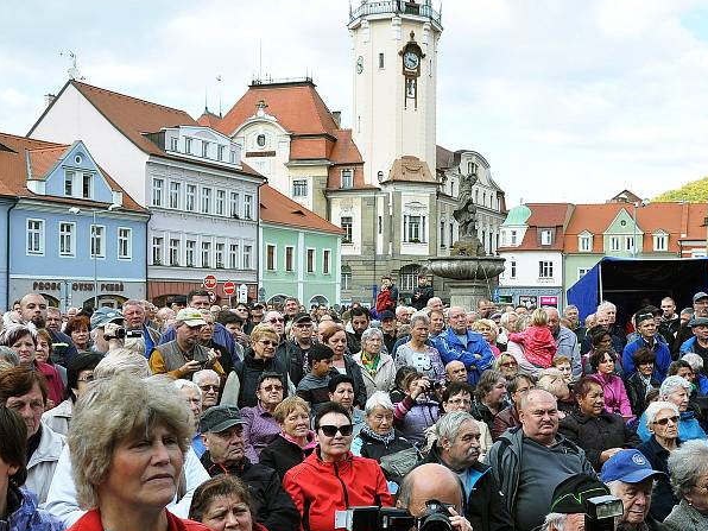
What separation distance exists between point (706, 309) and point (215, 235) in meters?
36.8

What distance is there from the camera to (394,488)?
6.38 m

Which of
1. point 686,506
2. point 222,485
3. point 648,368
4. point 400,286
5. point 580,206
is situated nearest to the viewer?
point 222,485

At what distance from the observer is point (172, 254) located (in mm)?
44302

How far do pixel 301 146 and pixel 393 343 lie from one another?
2079 inches

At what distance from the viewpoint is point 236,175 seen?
4883cm

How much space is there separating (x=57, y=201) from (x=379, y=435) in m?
32.5

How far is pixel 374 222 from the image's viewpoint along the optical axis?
206 ft

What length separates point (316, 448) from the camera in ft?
19.0

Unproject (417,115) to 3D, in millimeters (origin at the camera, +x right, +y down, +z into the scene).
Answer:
(4679, -10988, 62294)

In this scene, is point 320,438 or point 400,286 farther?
point 400,286

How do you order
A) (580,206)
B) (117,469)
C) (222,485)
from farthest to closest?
(580,206) → (222,485) → (117,469)

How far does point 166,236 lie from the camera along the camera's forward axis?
4374cm

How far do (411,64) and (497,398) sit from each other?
5694 cm

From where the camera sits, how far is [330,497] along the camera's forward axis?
5.54m

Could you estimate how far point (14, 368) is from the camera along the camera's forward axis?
484 centimetres

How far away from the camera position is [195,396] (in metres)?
6.16

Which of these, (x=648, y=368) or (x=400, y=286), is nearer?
(x=648, y=368)

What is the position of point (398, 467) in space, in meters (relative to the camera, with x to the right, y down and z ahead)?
(0.35, 1.57, 6.53)

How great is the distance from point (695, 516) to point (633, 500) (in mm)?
721

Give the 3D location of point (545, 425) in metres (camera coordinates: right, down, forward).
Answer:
(1.31, 1.10, 5.71)

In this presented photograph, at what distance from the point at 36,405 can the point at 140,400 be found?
93.9 inches

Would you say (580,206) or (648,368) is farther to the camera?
(580,206)
